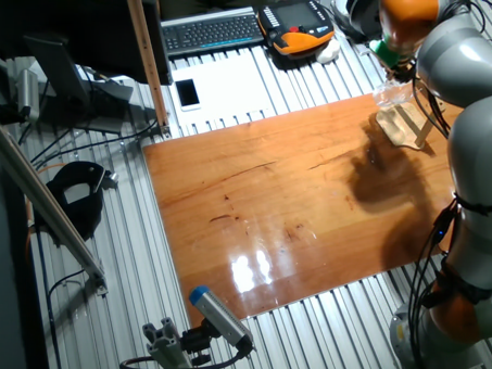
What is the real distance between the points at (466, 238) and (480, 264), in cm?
5.3
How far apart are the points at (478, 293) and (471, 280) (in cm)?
2.8
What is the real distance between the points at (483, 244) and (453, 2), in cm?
50.4
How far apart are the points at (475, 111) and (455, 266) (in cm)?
31.1
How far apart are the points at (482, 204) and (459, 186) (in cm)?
4.9
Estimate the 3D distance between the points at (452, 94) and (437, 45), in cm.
9.7
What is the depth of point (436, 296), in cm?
98.0
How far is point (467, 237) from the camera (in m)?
0.917
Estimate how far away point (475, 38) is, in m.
0.892
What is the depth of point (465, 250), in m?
0.928
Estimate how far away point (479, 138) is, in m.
0.773
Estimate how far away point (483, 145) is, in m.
0.771
